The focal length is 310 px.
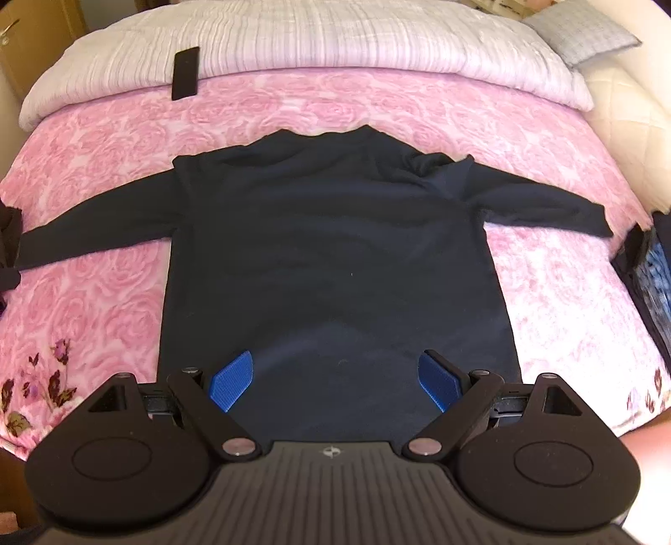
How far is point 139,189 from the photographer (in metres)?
0.442

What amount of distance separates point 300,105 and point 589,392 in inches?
29.36

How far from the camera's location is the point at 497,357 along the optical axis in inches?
14.34

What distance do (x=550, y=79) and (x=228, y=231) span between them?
89.3 cm

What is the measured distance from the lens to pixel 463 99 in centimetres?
57.9

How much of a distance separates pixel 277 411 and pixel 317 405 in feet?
0.145

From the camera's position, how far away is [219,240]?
40.5 centimetres

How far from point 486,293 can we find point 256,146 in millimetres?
430

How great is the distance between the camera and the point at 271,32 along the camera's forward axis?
20.97 inches

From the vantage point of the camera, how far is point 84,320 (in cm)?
34.7

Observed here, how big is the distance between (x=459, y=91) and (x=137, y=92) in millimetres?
809

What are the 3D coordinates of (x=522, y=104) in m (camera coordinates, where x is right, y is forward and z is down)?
(0.492, 0.601, -0.487)

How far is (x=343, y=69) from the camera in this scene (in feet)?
2.013

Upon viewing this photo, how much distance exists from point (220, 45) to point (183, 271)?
0.567m

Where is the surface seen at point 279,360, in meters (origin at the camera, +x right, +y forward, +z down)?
(-0.061, 0.347, 0.079)

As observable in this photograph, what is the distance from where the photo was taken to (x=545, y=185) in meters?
0.492

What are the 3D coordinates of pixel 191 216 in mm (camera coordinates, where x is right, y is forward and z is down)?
(-208, 417, -108)

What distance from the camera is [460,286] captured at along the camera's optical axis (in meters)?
0.401

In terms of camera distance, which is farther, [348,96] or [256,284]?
[348,96]

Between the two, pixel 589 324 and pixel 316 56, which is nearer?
pixel 589 324
